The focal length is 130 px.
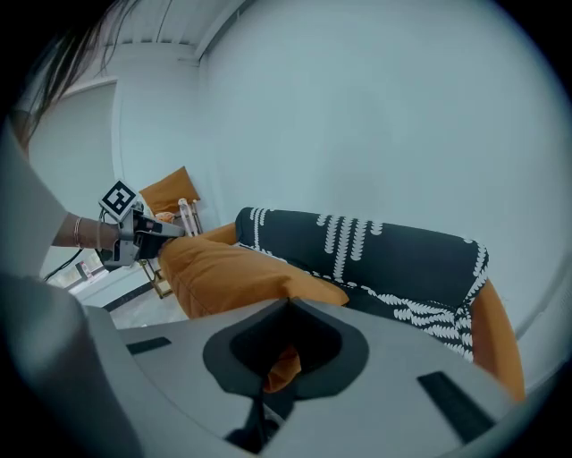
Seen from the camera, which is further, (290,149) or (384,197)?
(290,149)

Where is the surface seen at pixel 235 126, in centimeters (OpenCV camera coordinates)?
(-45.8, -86.3, 94.3)

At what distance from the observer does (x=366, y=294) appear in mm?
511

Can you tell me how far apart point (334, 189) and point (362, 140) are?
0.840ft

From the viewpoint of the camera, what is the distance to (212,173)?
142.5 centimetres

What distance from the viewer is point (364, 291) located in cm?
53.6

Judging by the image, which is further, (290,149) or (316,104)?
(290,149)

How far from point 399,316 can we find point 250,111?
4.731 ft

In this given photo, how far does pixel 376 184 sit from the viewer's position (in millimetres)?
505

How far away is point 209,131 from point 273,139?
1132 millimetres

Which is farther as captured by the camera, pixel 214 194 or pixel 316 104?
pixel 214 194

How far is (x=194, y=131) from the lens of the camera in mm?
1199

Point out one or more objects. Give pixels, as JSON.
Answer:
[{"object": "cushion", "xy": [233, 273]}]

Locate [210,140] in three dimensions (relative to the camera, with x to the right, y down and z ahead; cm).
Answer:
(-92.7, -102.4, 128.9)

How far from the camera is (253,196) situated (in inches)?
42.44

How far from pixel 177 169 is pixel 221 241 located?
39.98 inches

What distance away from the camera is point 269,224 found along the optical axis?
0.941 meters

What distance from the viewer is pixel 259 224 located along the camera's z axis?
100.7 cm
